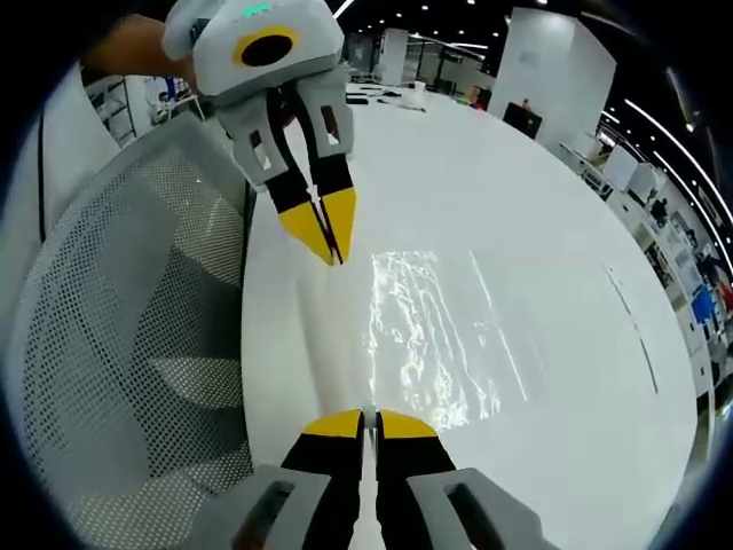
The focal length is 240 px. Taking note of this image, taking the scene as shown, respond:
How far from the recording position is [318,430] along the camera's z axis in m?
0.079

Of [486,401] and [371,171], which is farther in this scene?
[371,171]

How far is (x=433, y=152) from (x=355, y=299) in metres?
0.384

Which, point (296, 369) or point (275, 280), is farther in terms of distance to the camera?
point (275, 280)

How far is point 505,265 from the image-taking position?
0.250m

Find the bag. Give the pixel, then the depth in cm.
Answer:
[441, 332], 19.5 cm

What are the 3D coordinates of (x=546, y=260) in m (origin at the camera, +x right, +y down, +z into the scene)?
(0.251, -0.045, 0.269)

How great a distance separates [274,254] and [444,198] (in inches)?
9.46

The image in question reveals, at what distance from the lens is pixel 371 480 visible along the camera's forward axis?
0.126 metres

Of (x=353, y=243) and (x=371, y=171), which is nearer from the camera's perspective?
(x=353, y=243)

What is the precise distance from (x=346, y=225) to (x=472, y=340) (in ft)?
0.463

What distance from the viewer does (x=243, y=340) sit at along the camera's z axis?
0.572ft

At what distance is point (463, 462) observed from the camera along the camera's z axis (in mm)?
135

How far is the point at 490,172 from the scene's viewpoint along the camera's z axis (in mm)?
406

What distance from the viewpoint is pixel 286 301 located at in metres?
0.198

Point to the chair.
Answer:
[126, 344]

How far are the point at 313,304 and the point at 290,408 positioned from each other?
8.7cm

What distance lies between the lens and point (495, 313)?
0.211m

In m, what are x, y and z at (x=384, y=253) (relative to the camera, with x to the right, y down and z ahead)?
(0.017, -0.039, 0.239)
